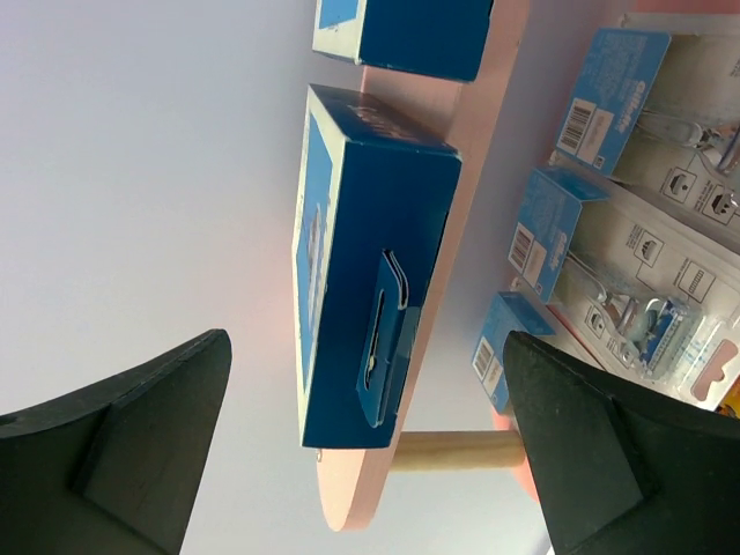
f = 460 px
1. The gripper needs to line up with the blue box near (x=622, y=60); what side-to-side move does that take?
15.4 centimeters to the right
2. How far ahead of the fingertips is the blue box near (x=622, y=60), measured along the gripper's pointing direction?
approximately 18.8 centimeters
3. Along the approach direction, how far must the gripper still advance to reach the blue-edged box near (x=378, y=178)?
approximately 1.8 centimeters
